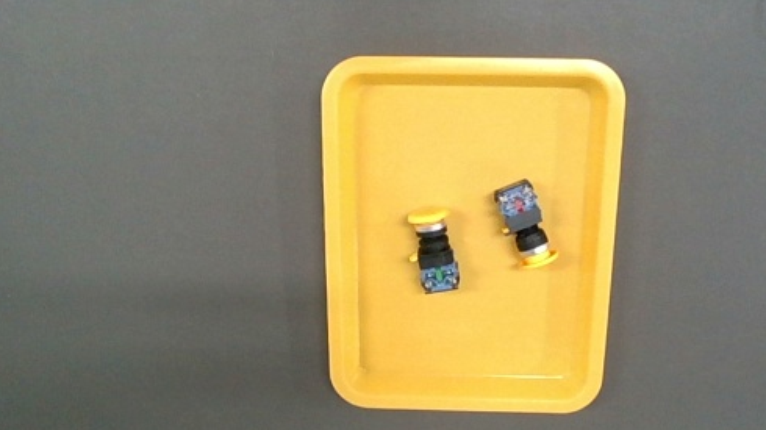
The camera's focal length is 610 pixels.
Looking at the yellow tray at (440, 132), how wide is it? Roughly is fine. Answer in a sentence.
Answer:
My estimate is 26cm.
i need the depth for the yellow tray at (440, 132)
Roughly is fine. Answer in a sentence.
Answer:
It's about 56cm away.
